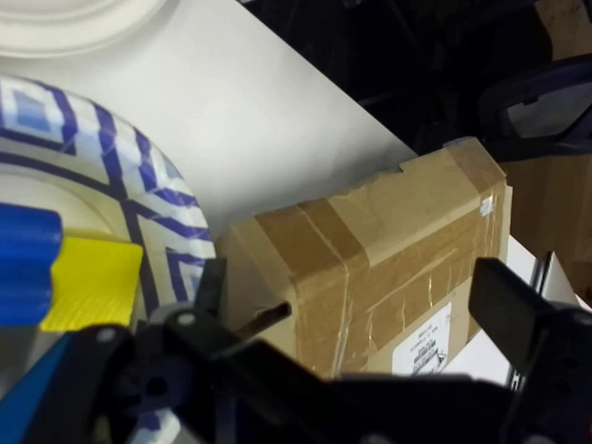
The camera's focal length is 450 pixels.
Query: Can you tell if the surface at (336, 185) is more than 200 millimetres away from the camera? (yes/no)
Result: yes
Query: what is distance of the box at pixel (418, 209) to the camera
Result: about 252 millimetres
Query: how about the surface at (441, 343), is it farther than 700 millimetres from the camera
(yes/no)
Result: no
Query: i need the depth for the surface at (478, 370)
Result: about 503 millimetres
Query: What's the camera's distance to the surface at (270, 66)?
Result: about 240 millimetres
Query: Which is further into the scene, the surface at (309, 105) or the surface at (85, 306)?
Result: the surface at (309, 105)
Query: Is the surface at (105, 276) less than 300 millimetres from the camera? (yes/no)
Result: yes
Query: How far are the surface at (309, 105) and the box at pixel (418, 209) from each other?
Result: about 85 millimetres
